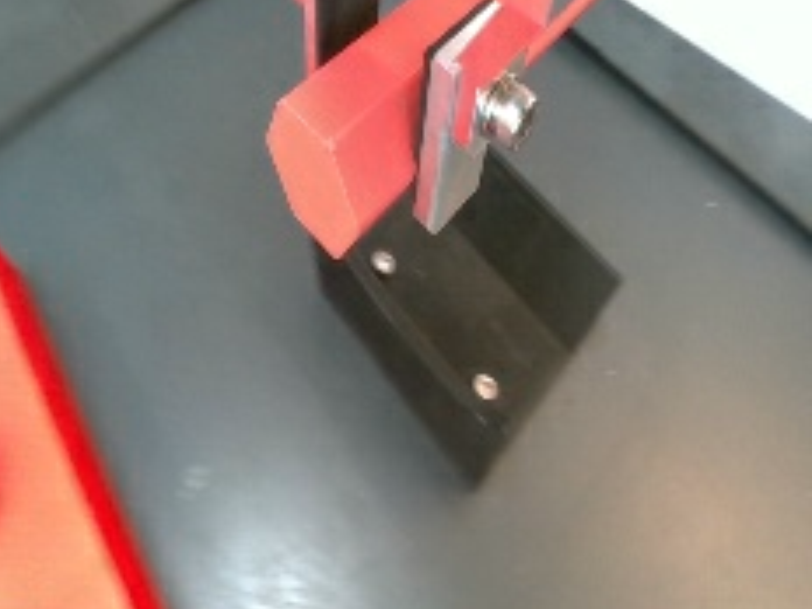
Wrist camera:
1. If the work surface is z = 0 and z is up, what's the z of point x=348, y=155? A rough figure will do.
183 mm
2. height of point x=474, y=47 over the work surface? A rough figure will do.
199 mm
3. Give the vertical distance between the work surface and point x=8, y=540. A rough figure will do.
50 mm
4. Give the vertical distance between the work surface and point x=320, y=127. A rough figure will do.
188 mm
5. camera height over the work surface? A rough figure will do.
281 mm
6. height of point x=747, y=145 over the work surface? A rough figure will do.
16 mm
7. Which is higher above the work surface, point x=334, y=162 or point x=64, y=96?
Point x=334, y=162
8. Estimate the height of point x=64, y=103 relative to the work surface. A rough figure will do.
0 mm
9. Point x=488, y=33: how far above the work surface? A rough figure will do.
198 mm
